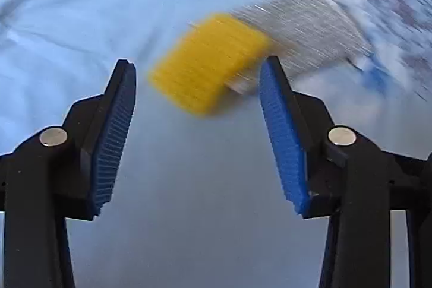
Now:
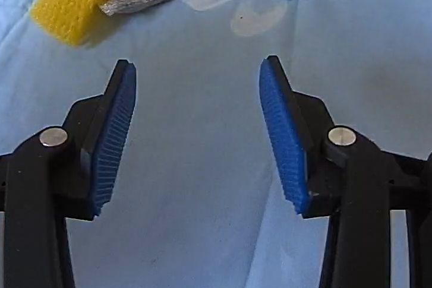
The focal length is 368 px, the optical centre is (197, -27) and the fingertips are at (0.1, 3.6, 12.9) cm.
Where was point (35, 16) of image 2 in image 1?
[158, 82]
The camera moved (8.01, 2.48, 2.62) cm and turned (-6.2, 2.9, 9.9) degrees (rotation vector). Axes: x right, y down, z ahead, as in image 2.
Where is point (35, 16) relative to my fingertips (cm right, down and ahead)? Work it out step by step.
Same point in image 1: (158, 82)
Lens distortion: too large to triangulate
Depth: about 23.5 cm
Right of the camera: about -11.2 cm
Down from the camera: about 3.0 cm
From the fingertips = (right, down, depth) - fingertips = (-11.2, 3.0, 23.5) - (0.1, 3.6, 12.9) = (-11.3, -0.6, 10.6) cm
Between the fingers? no
